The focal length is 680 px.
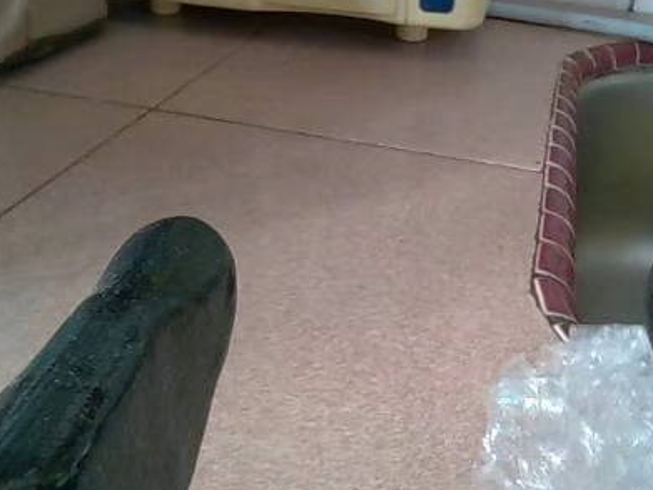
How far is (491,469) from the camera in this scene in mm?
111

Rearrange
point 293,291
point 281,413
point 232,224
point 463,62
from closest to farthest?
point 281,413
point 293,291
point 232,224
point 463,62

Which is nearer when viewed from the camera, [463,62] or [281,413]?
[281,413]

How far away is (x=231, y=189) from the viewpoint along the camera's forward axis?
0.857ft

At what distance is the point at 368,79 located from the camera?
35.4 cm

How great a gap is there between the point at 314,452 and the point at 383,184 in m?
0.130

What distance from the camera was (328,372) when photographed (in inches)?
7.17

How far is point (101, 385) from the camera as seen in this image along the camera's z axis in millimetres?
67

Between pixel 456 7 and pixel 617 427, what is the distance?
28.7 centimetres

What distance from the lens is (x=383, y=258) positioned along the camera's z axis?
22.5 centimetres

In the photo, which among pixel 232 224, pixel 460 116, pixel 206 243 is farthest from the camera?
pixel 460 116

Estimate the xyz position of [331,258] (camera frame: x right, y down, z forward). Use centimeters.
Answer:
(0.2, 0.4, 22.5)

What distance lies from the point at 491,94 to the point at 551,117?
3.6 cm

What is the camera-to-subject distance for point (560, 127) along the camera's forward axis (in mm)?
309

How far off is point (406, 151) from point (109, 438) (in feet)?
0.779

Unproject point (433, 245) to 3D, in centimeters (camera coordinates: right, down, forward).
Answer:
(3.8, 0.0, 23.1)

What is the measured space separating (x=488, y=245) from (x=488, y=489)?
13.2 cm

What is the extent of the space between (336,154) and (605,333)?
17.8 centimetres

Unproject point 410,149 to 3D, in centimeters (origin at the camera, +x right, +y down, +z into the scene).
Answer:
(3.7, -4.2, 29.0)

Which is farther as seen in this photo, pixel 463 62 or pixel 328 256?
pixel 463 62

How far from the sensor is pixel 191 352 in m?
0.085

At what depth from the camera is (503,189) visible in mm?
262

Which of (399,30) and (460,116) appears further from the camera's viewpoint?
(399,30)
